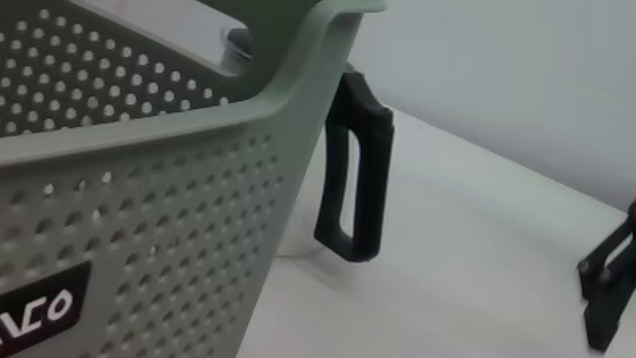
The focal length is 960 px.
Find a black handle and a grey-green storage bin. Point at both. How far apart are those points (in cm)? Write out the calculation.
Black handle: pixel (356, 111), depth ≈ 55.1 cm
Grey-green storage bin: pixel (117, 175), depth ≈ 27.0 cm
Offset across the image ≈ 4.5 cm
Depth offset = 55.1 − 27.0 = 28.1 cm
Straight-line distance = √(offset across the image² + depth offset²) = √(4.5² + 28.1²) = 28.5 cm
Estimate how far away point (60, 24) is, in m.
0.475
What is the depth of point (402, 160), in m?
0.845
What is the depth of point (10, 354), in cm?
26.1
